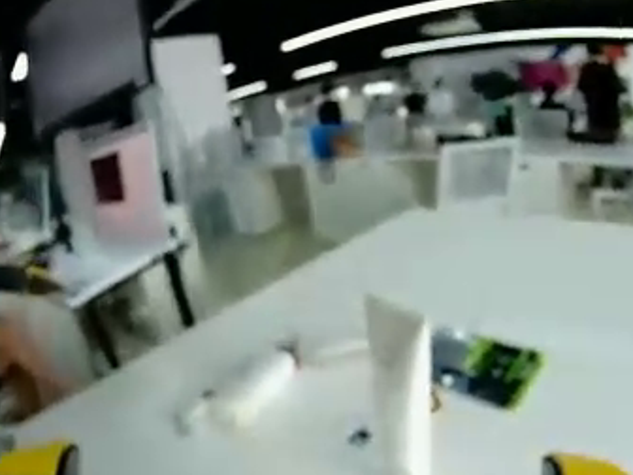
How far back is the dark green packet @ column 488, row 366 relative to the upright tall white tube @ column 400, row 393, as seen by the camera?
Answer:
18.2 cm
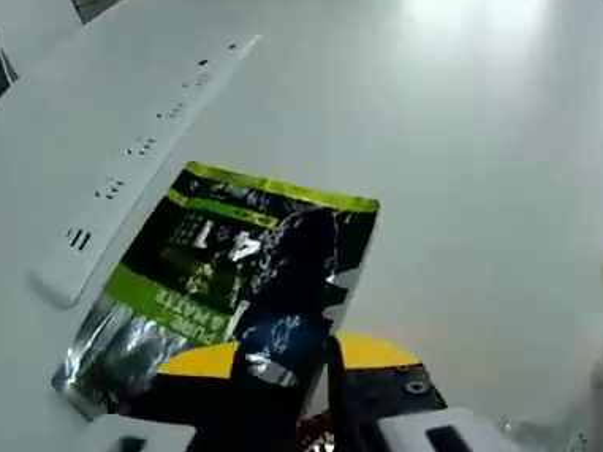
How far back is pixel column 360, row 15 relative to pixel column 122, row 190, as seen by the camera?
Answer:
9.5 cm
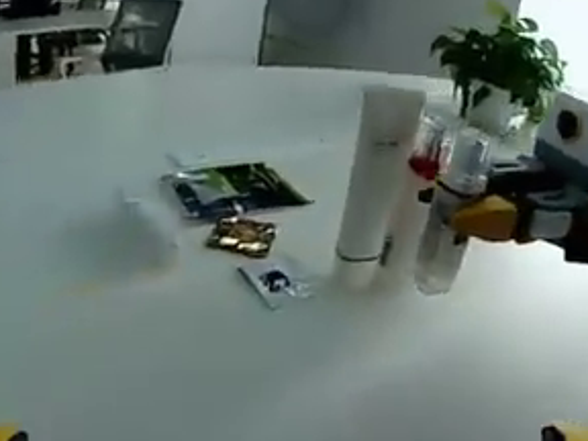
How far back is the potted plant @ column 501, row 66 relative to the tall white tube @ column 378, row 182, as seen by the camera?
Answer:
61.4 cm
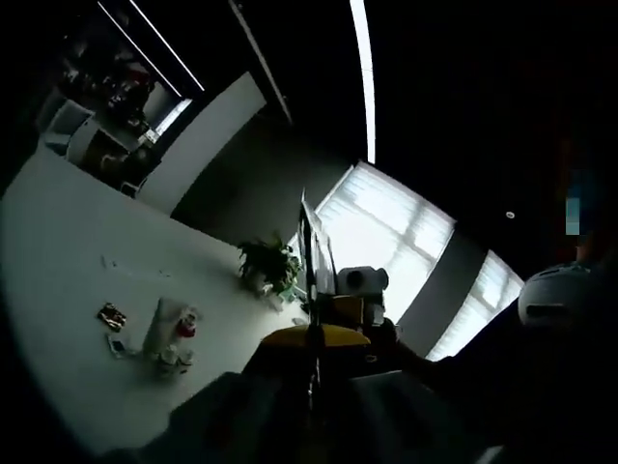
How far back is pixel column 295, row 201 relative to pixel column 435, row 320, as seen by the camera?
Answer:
88.4 cm
